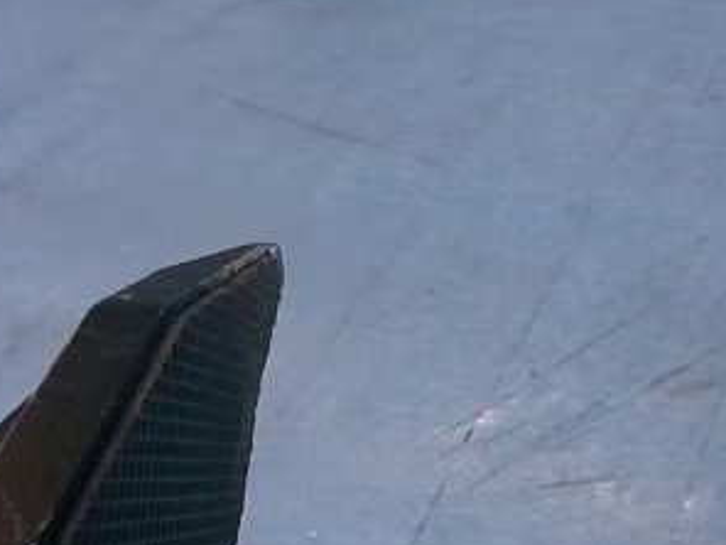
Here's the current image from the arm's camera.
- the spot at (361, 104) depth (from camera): 26.1 centimeters
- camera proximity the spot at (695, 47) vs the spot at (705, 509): The spot at (705, 509)
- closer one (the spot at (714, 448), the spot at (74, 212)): The spot at (714, 448)
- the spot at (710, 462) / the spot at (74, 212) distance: 17.4 centimeters
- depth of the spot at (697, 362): 17.2 centimeters
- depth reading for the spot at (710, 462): 15.8 centimeters
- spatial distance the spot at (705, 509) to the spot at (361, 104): 14.7 centimeters
